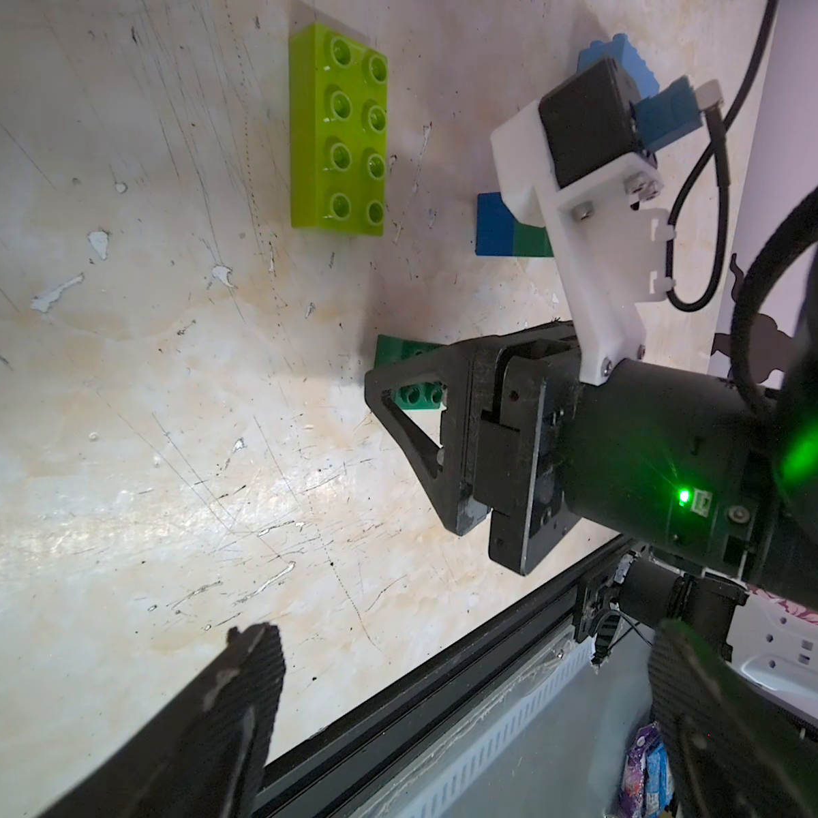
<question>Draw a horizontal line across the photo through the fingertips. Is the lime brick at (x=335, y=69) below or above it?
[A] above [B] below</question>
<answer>A</answer>
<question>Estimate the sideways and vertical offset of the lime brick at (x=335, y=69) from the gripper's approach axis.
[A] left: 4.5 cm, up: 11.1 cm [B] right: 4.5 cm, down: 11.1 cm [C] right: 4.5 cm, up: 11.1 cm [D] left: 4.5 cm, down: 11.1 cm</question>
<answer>A</answer>
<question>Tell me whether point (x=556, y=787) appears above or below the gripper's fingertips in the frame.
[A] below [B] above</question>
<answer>A</answer>
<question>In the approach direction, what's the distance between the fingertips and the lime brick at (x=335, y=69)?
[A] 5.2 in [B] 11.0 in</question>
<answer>A</answer>
